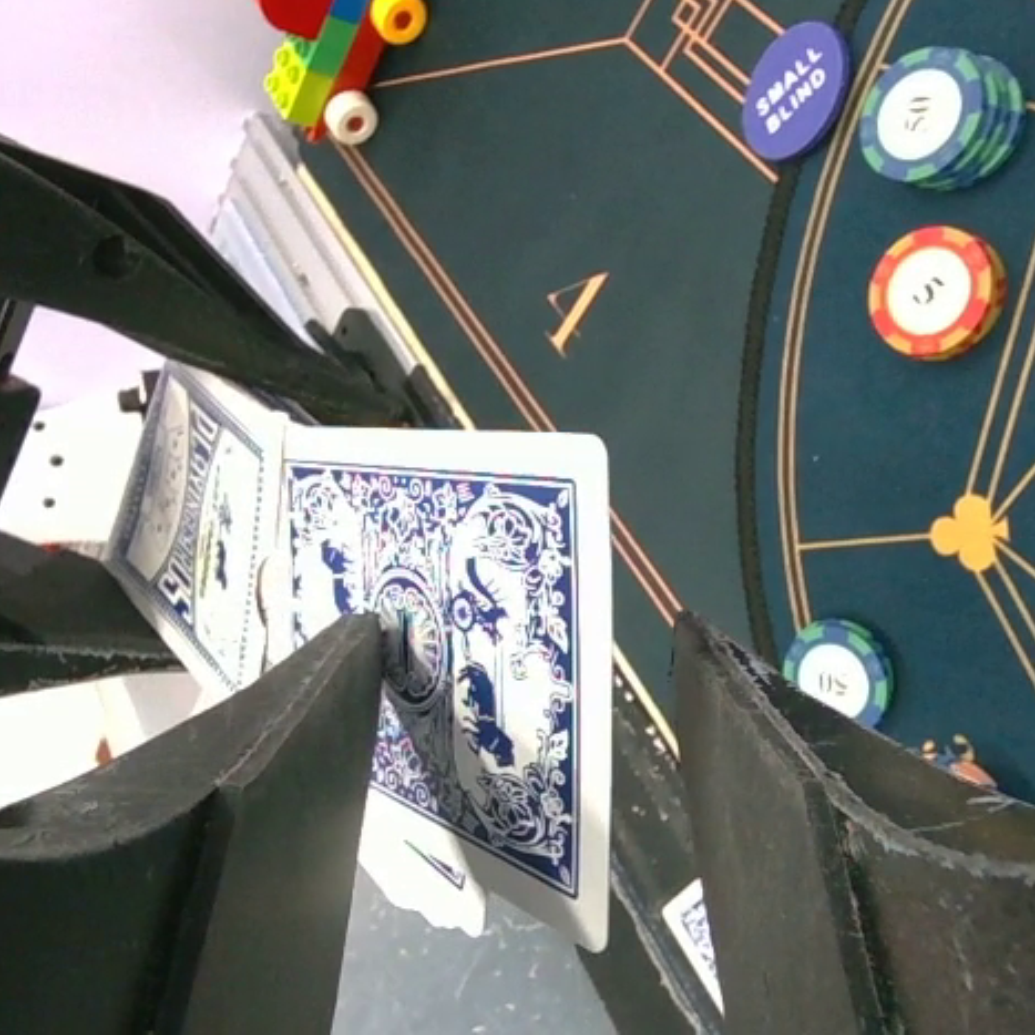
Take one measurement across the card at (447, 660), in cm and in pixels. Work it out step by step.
Real size ≈ 6.4 cm
Opposite edges: (447, 433), (447, 861)
Size in pixels = 861 - 433 = 428 px
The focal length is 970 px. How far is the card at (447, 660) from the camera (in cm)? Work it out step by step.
Depth = focal length · real size / size in pixels = 970 · 6.4 / 428 = 14.5 cm
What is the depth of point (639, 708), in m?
0.423
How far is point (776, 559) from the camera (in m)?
0.364
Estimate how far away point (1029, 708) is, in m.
0.297
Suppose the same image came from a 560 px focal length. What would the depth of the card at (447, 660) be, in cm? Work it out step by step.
Depth = focal length · real size / size in pixels = 560 · 6.4 / 428 = 8.4 cm
